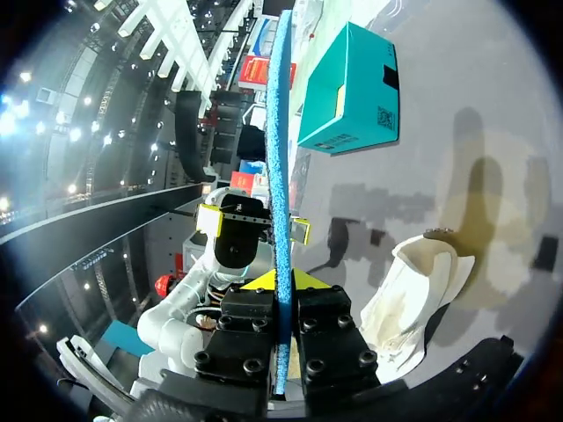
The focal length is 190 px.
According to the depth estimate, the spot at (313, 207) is 0.792 metres from the camera.
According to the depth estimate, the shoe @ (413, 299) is 0.146 metres from the camera.
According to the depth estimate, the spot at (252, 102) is 6.668 metres from the camera.
